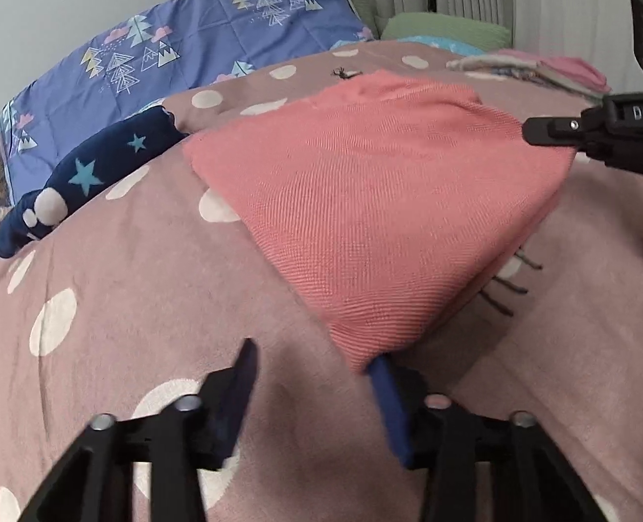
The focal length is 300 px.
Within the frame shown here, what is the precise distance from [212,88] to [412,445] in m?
0.74

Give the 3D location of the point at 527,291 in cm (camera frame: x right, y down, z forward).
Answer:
(11.5, 1.6, 13.9)

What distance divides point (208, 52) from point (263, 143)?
0.96m

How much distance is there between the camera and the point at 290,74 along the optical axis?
24.27 inches

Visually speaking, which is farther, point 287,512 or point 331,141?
point 331,141

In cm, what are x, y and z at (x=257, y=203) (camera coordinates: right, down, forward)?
(-3.4, -3.1, 15.9)

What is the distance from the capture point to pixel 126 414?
121 millimetres

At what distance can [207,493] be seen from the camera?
0.09 meters

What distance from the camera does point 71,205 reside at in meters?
0.33

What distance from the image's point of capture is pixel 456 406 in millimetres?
72

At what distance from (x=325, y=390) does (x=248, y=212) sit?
0.328 ft

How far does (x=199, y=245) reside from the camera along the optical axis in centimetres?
19.7

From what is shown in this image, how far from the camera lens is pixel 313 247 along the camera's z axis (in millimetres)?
132

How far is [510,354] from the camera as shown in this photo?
0.12 m

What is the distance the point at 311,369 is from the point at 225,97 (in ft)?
2.11

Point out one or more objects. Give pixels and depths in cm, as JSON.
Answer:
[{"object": "pink dotted blanket", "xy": [122, 294], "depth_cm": 18.0}, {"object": "green pillow", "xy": [445, 30], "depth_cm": 78.4}, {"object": "blue tree-print quilt", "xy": [195, 54], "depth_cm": 79.9}, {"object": "coral knit garment", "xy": [367, 196], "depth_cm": 14.2}]

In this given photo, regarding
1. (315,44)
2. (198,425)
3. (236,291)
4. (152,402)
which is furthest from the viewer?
(315,44)

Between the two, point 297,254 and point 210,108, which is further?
point 210,108
